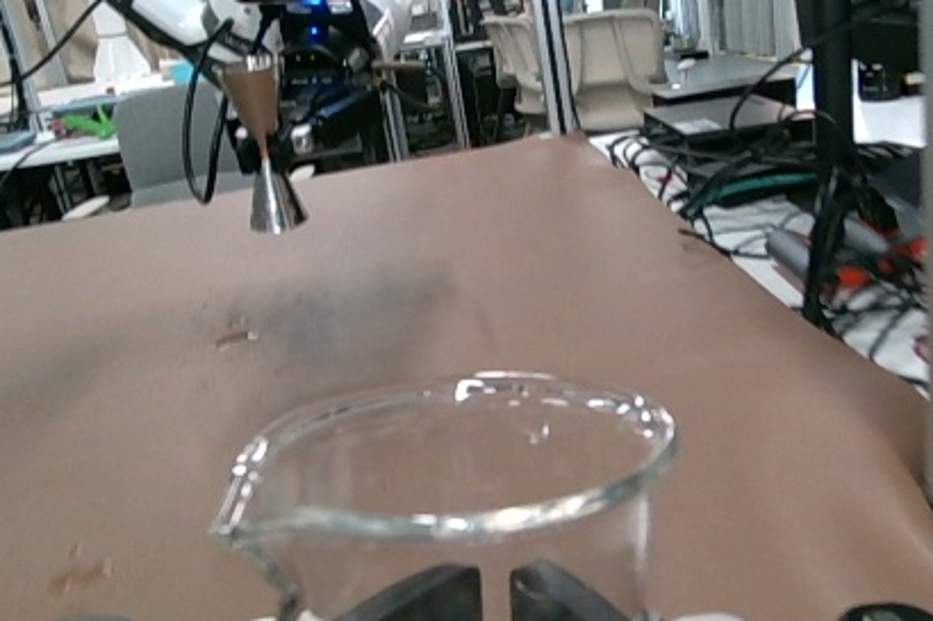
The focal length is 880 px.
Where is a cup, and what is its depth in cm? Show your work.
Pixel: (449, 533)
Edges: (269, 578), (645, 578)
Apparent size = 645 − 269 = 376 px
Physical size ≈ 4.7 cm
Depth = focal length × physical size / apparent size = 880 × 4.7 / 376 = 11.0 cm
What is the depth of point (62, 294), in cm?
102.1
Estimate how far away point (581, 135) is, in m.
1.48
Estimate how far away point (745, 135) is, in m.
1.17
